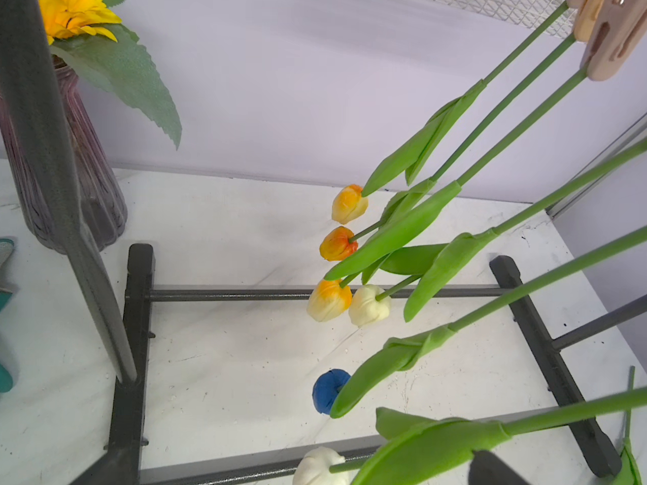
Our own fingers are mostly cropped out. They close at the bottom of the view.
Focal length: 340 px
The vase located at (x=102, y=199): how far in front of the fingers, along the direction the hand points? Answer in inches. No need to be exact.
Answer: around 12 inches
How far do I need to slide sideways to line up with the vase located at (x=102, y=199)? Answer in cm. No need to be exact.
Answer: 22 centimetres to the left
